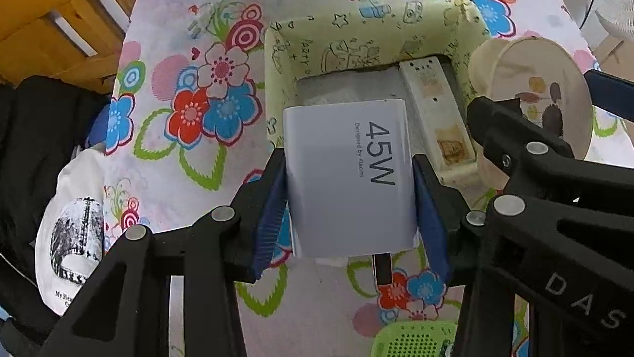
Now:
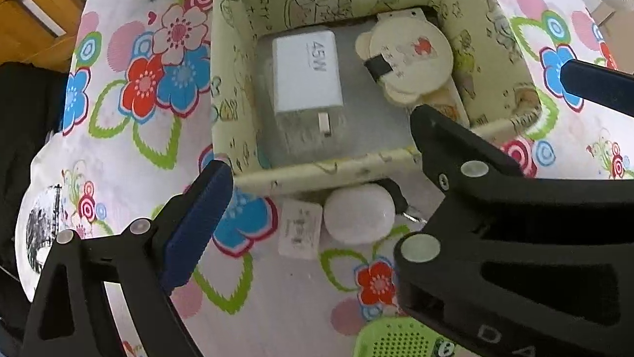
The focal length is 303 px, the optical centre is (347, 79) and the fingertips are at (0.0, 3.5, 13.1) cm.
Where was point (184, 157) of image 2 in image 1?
[229, 181]
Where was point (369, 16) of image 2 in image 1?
[392, 63]
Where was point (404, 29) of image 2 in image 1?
[423, 76]
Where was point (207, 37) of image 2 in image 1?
[250, 77]
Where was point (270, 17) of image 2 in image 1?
[309, 63]
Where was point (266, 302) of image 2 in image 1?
[297, 306]
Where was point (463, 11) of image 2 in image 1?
[472, 61]
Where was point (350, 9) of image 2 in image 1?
[377, 58]
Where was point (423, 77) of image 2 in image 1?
[439, 117]
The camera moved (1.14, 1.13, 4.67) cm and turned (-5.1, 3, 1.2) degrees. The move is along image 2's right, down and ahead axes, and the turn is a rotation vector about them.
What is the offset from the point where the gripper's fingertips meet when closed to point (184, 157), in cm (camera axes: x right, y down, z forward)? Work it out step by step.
Same point in image 1: (229, 181)
Lens distortion: too large to triangulate
Depth: about 23.5 cm
Right of the camera: about -14.5 cm
Down from the camera: about 7.0 cm
Offset = (right, down, depth) - fingertips = (-14.5, 7.0, 23.5) - (0.0, 3.5, 13.1) = (-14.5, 3.5, 10.4) cm
Would the fingertips close on that exact spot? no
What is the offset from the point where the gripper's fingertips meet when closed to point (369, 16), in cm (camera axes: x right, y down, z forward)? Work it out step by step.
Same point in image 1: (392, 63)
Lens distortion: small
Corrected for the turn = (392, 63) rotated by (5.1, -3, -1.2) degrees = (376, 35)
Disparity in y = 35 - 16 = 19 px
Pixels from centre = 35 - 79 = -44 px
Depth = (focal length * move down - pixels from centre * move ahead) / disparity = (303 * 1.13 - (-44) * 4.67) / 19 = (342.39 - (-205.48)) / 19 = 547.87 / 19 = 28.8 cm
Right of the camera = (x - centre x) * depth / focal length = (369 - 347) * 28.8 / 303 = 2.1 cm
Down from the camera = (y - centre y) * depth / focal length = (16 - 79) * 28.8 / 303 = -6.0 cm
Offset = (right, down, depth) - fingertips = (2.1, -6.0, 28.8) - (0.0, 3.5, 13.1) = (2.1, -9.5, 15.7) cm
Would the fingertips close on that exact spot? no
